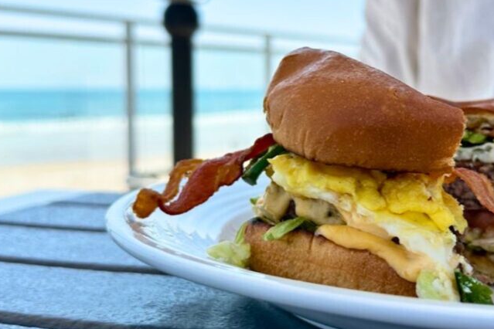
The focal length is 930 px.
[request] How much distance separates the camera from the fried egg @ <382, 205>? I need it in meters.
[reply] Somewhere near 0.313 m.
